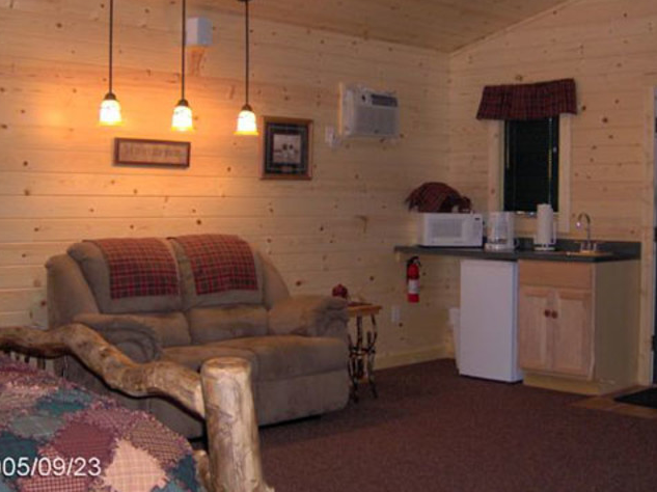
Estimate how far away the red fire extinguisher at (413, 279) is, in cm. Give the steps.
Edges: (413, 256), (413, 302)
Actual span ~ 34.4 cm
Span in pixels = 302 - 256 = 46 px
Focal length ~ 960 px
Distance = focal length * actual span / span in pixels = 960 * 34.4 / 46 = 717.9 cm
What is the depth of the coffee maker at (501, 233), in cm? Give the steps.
Edges: (500, 211), (500, 251)
Actual span ~ 28.7 cm
Span in pixels = 251 - 211 = 40 px
Distance = focal length * actual span / span in pixels = 960 * 28.7 / 40 = 688.8 cm
